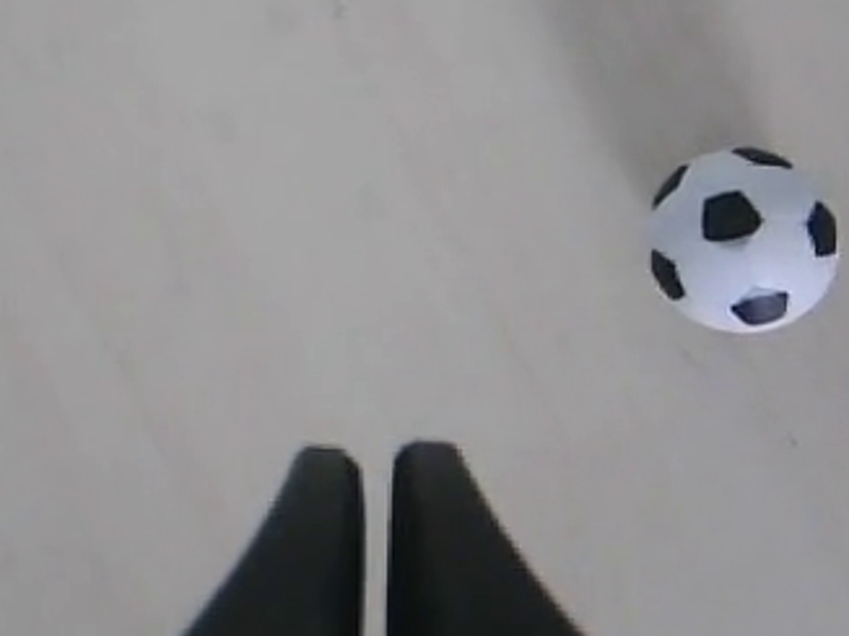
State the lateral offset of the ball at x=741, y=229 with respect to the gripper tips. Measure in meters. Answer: Right 0.065 m
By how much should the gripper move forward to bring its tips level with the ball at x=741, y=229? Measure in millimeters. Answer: 107 mm
